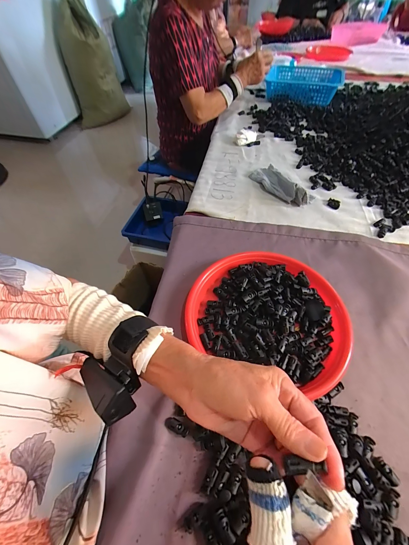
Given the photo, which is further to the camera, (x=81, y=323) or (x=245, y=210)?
(x=245, y=210)

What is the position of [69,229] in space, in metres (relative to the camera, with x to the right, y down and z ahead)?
(-1.022, -0.322, 1.755)

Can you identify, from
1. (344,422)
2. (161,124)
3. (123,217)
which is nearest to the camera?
(344,422)

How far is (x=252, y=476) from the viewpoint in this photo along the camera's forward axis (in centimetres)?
15.1

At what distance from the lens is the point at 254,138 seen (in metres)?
0.76

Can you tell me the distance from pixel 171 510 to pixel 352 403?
0.27 m

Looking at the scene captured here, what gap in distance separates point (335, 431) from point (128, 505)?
0.844 ft

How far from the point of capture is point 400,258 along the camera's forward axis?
1.519 feet

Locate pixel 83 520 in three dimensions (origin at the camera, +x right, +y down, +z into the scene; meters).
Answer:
(-0.130, 0.268, 0.250)

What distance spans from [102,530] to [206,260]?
392 millimetres

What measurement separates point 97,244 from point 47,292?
173.0cm

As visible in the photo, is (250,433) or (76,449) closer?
(250,433)

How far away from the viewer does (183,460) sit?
29.3 cm

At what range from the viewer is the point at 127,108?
6.732 ft

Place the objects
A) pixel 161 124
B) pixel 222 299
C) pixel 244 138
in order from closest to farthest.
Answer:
pixel 222 299
pixel 244 138
pixel 161 124

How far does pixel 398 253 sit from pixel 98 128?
2.33 m

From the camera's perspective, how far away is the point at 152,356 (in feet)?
0.74

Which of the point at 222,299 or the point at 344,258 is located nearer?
the point at 222,299

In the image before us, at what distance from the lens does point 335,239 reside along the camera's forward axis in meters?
0.49

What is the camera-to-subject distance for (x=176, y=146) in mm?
976

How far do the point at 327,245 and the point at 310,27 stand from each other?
198.9 cm

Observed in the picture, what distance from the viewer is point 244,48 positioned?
60.30 inches

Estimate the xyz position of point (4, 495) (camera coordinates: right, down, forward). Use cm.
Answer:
(-15.2, 17.0, 17.7)
